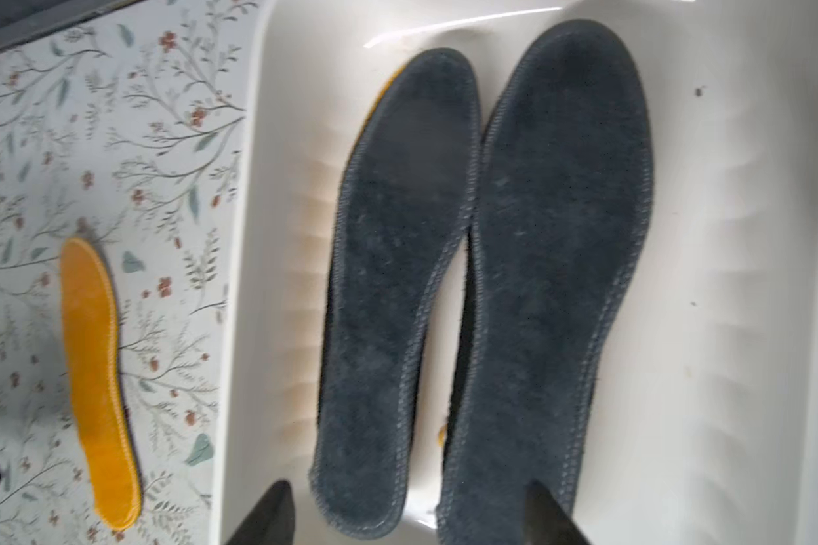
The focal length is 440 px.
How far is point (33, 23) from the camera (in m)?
0.48
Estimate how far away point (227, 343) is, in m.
0.24
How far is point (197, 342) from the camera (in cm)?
34.4
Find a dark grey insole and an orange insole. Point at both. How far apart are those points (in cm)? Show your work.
Dark grey insole: at (559, 225), depth ~ 20.3 cm
Orange insole: at (87, 302), depth ~ 39.2 cm
Offset across the image ~ 35.9 cm
Depth offset = 39.2 - 20.3 = 18.9 cm
Straight-line distance = sqrt(offset across the image**2 + depth offset**2) = sqrt(35.9**2 + 18.9**2) = 40.6 cm
